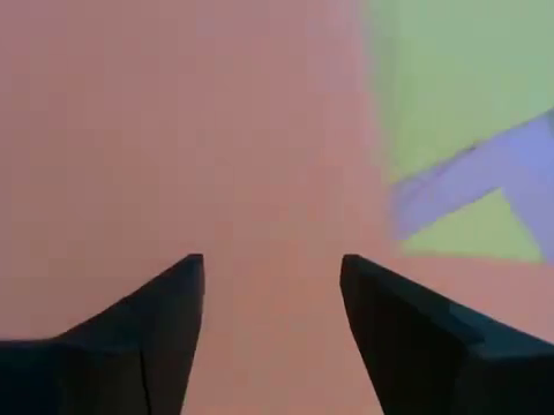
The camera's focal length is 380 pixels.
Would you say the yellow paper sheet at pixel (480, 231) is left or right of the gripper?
Right
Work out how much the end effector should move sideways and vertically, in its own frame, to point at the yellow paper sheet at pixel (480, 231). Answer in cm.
13.0 centimeters to the right and 2.8 centimeters down
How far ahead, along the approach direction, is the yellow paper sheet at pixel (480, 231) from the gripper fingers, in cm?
10.1 centimeters
